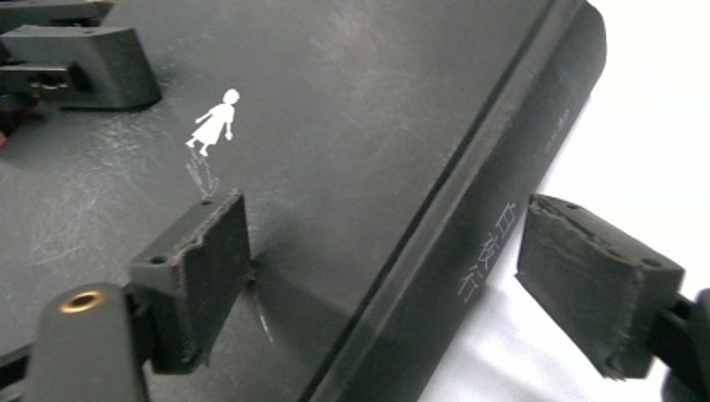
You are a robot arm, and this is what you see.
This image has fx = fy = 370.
The picture puts pixel x=385, y=62 at a depth of 13 cm.
The distance of pixel x=377, y=278 from pixel x=675, y=320 is about 6 cm.
The distance separating pixel x=365, y=377 and pixel x=385, y=62 is roughly 10 cm.
